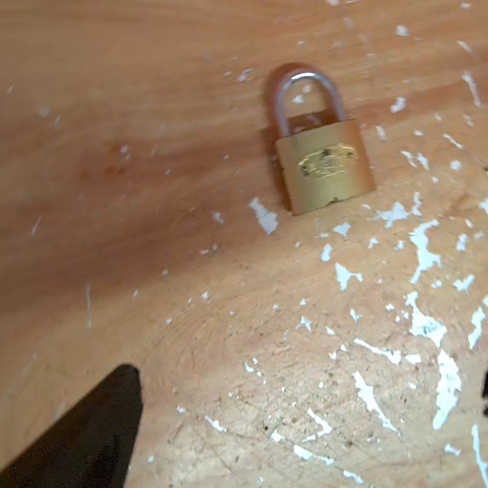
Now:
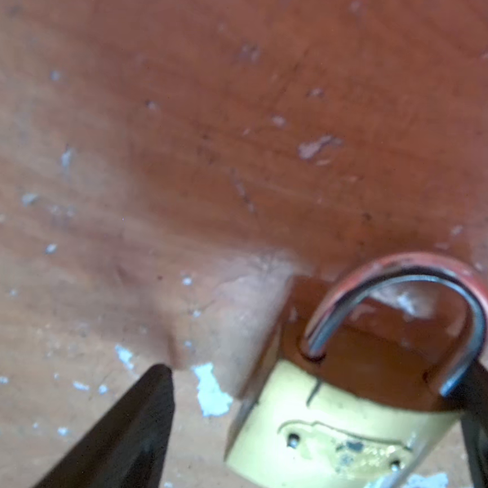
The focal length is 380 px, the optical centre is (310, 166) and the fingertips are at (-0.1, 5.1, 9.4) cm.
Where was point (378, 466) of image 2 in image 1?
[344, 157]
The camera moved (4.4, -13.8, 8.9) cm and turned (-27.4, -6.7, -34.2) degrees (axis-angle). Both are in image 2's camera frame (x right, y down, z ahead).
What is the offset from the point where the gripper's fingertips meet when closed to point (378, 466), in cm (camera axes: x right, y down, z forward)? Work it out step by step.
Same point in image 1: (344, 157)
Lens distortion: small
Corrected for the turn = (344, 157) rotated by (27.4, 6.7, 34.2) degrees = (452, 8)
Parallax in y = 8 − 466 = -458 px
Pixels from centre = 8 − 166 = -158 px
Depth = (focal length × move down − pixels from centre × move ahead) ÷ parallax = (380 × (-13.8) − (-158) × 8.9) ÷ (-458) = (-5244 − (-1406.2)) ÷ (-458) = -3837.8 ÷ (-458) = 8.4 cm
Right of the camera ≈ 1.5 cm
Down from the camera ≈ 6.2 cm
Offset = (right, down, depth) − fingertips = (1.5, 6.2, 8.4) − (-0.1, 5.1, 9.4) = (1.6, 1.1, -1.0) cm
Is that point where the fingertips would close? yes
